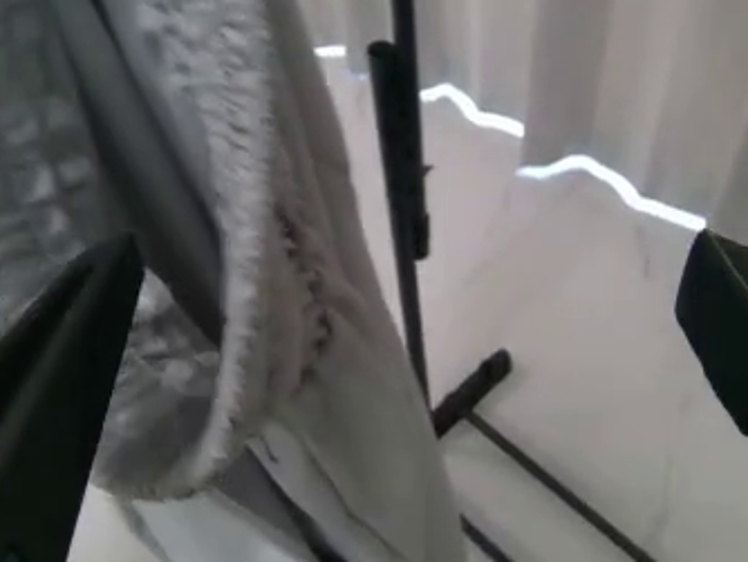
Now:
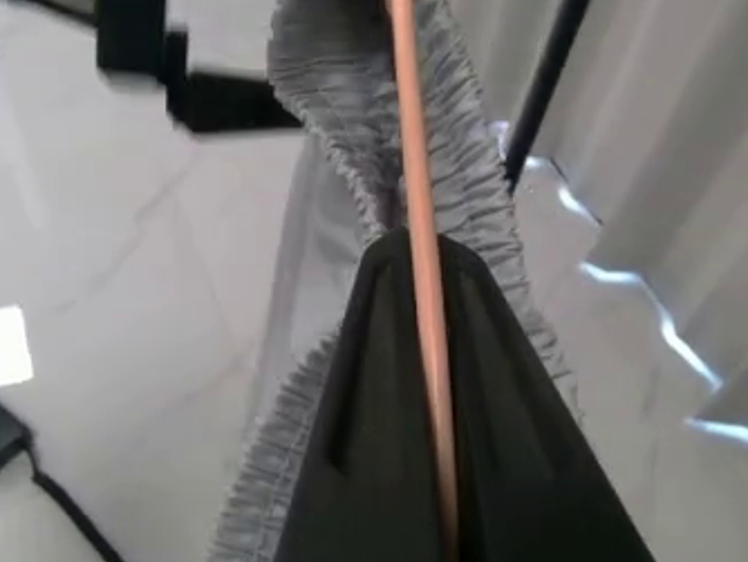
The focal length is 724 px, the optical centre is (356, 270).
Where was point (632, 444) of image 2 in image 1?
[647, 316]
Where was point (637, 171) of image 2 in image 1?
[534, 52]
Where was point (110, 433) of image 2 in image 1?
[124, 534]
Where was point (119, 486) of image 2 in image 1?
out of view
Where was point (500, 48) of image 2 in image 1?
out of view
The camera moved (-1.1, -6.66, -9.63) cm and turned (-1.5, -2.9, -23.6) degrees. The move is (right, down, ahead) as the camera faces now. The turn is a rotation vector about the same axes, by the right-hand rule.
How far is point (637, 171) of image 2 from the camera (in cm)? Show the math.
Same point in image 1: (534, 52)
Lens distortion: small
Without the rotation = (534, 52) rotated by (1.5, 2.9, 23.6) degrees = (652, 127)
Shift in y = 127 - 171 = -44 px
Pixels from centre = 127 - 270 = -143 px
Depth = (focal length * move down - pixels from centre * move ahead) / shift = (724 * (-6.66) - (-143) * (-9.63)) / (-44) = (-4821.84 - 1377.09) / (-44) = -6198.93 / (-44) = 140.9 cm
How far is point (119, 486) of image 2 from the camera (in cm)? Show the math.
Same point in image 1: out of view, so can't triangulate
Depth by eye ~ 120.4 cm
